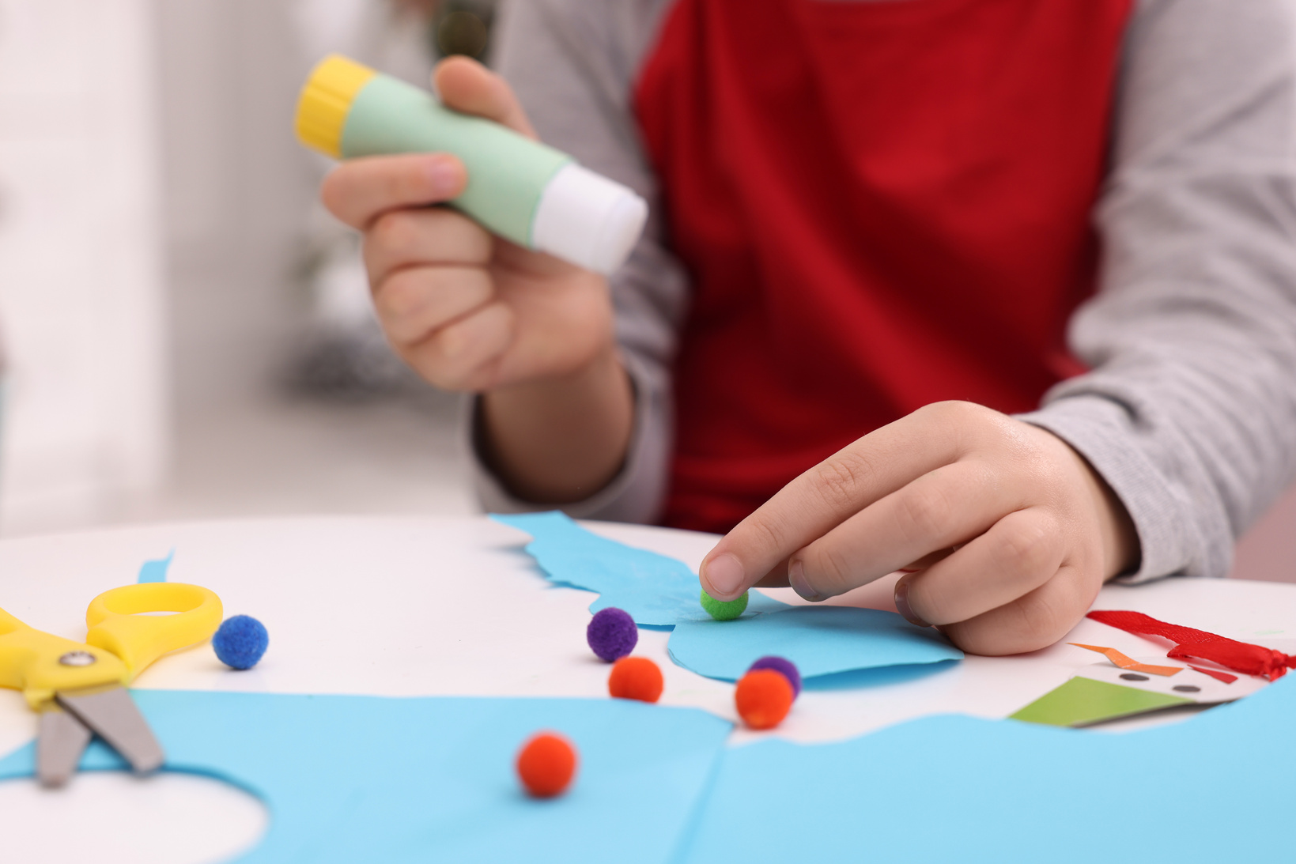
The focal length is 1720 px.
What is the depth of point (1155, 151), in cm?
56.9
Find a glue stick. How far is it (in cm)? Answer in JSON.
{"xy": [489, 156], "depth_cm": 48.4}
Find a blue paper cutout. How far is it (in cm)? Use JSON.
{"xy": [709, 636], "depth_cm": 39.4}
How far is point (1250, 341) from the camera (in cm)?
52.1
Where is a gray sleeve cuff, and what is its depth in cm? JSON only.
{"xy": [1139, 488], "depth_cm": 44.5}
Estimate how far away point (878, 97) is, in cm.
60.8
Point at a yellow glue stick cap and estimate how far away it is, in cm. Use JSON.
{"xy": [330, 103], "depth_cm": 49.8}
